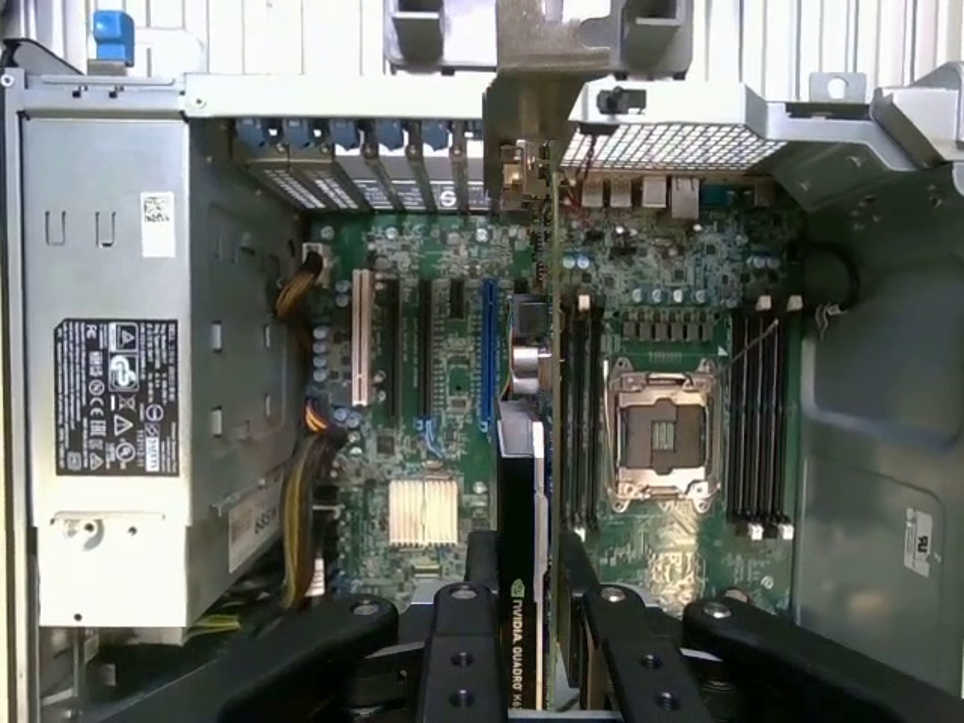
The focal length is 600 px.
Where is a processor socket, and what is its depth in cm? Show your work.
Location: (665, 422)
Edges: (662, 374), (662, 497)
Size in pixels = 497 - 374 = 123 px
Real size ~ 8.1 cm
Depth = focal length * real size / size in pixels = 600 * 8.1 / 123 = 39.5 cm
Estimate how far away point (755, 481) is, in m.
0.392
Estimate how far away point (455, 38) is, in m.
0.392
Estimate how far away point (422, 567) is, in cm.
39.4
